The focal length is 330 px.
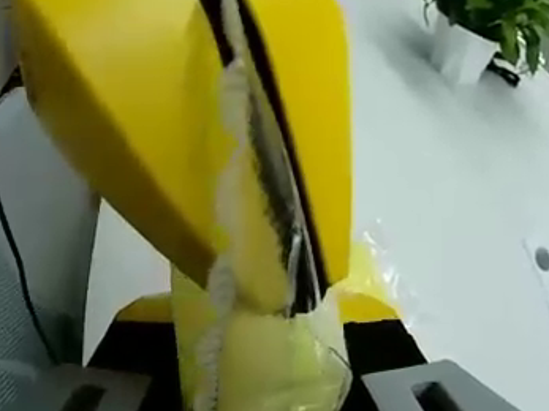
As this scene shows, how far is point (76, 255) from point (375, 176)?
1.295 ft

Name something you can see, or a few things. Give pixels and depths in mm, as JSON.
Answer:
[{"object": "white table", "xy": [461, 182], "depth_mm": 455}]

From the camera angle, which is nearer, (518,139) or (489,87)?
(518,139)

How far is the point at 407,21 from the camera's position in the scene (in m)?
0.78

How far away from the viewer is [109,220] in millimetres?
363

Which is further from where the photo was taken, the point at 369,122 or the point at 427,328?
the point at 369,122

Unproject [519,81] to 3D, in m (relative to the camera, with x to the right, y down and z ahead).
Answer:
(0.673, -0.296, 0.678)

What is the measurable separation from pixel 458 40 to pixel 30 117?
2.361ft

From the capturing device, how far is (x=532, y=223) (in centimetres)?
42.0

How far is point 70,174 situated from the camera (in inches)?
13.58

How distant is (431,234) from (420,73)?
39.4cm

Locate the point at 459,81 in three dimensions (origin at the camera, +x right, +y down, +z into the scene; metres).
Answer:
(0.406, -0.249, 0.606)

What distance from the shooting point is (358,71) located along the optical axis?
0.59 metres

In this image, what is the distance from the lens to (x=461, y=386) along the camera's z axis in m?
0.06

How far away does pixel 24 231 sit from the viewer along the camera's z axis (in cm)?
27.4

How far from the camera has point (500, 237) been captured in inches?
15.83

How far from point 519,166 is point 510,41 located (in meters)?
0.23

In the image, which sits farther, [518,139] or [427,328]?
[518,139]
